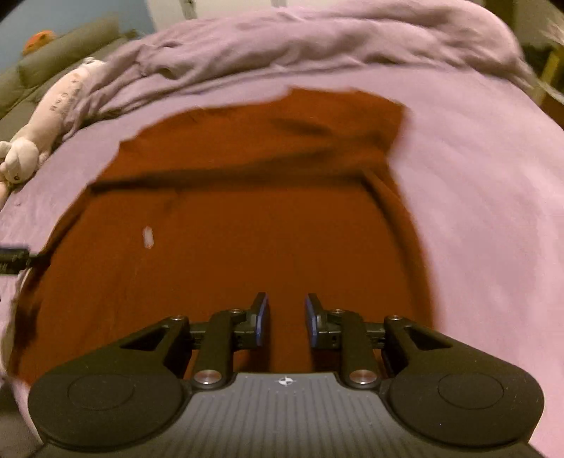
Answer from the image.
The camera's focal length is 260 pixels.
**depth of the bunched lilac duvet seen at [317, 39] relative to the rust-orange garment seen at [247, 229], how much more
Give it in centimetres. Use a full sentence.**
Taking the rust-orange garment seen at [247, 229] as the reference, the bunched lilac duvet seen at [317, 39] is farther away by 23.0 cm.

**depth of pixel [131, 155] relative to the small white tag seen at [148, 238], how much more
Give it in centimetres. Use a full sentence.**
Taking the small white tag seen at [148, 238] as the reference, pixel [131, 155] is farther away by 13.2 cm.

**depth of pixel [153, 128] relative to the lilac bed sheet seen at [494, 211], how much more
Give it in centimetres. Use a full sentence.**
Taking the lilac bed sheet seen at [494, 211] as the reference, pixel [153, 128] is farther away by 21.3 cm.

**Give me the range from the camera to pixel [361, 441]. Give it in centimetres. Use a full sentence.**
From the look of it, pixel [361, 441] is 3.7 cm from the camera.

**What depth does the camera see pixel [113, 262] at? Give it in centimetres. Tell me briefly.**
The distance between the lens and pixel [113, 262] is 21.2 cm.

